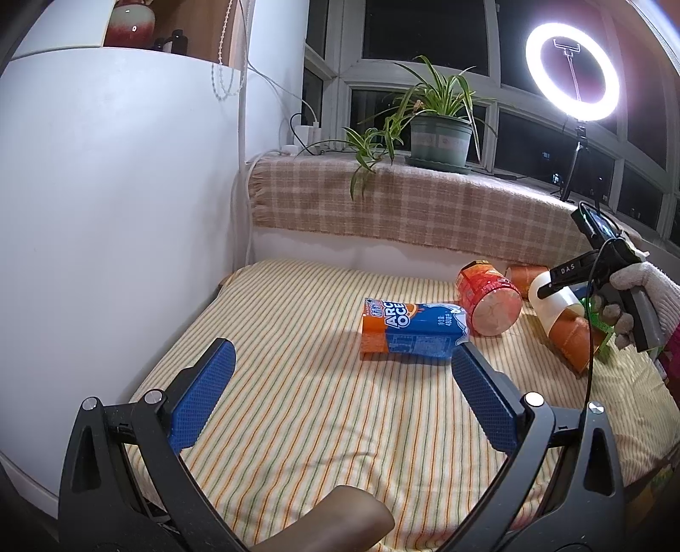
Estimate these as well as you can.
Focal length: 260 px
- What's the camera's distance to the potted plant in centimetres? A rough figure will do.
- The potted plant has a depth from the camera of 45 centimetres.
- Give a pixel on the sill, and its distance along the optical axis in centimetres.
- (408, 204), 43 centimetres
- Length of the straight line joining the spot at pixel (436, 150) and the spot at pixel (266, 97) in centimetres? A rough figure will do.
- The direct distance between the spot at pixel (436, 150) and the spot at pixel (266, 97) works out to 39 centimetres.
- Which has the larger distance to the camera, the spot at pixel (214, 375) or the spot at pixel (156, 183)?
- Seen from the camera, of the spot at pixel (214, 375) and the spot at pixel (156, 183) the further one is the spot at pixel (156, 183).
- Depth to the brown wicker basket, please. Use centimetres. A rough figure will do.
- I can't spot any brown wicker basket.
